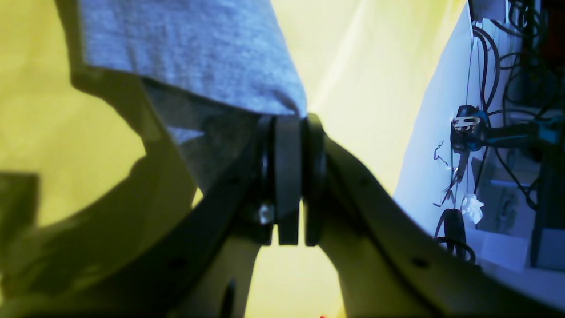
Prompt: Which one's further back, the blue cordless drill near x=557, y=134 or point x=280, y=183? Tell me briefly.
Response: That would be the blue cordless drill near x=557, y=134.

Prompt: depth from camera for point x=131, y=78
Measure in metres. Roughly is fine. Tell me briefly.
Response: Approximately 0.16 m.

Prompt: Let me know how far beyond point x=131, y=119 point x=321, y=257 sits along the viewing direction. Measure in metres. Roughly is fine. Tell me briefly.
Response: By about 0.17 m.

Prompt: depth of point x=475, y=72
Measure in metres. Roughly is fine. Tell me briefly.
Response: Estimated at 0.68 m.

Prompt: Compared with point x=341, y=130, is point x=452, y=72 closer to the camera? Answer yes or no.
Response: no

Prompt: What's the as-the-crow-flies distance from point x=321, y=257 to the blue cordless drill near x=557, y=134? Measure in metres. Roughly is fine. Tell me briefly.
Response: Straight line: 0.50 m.

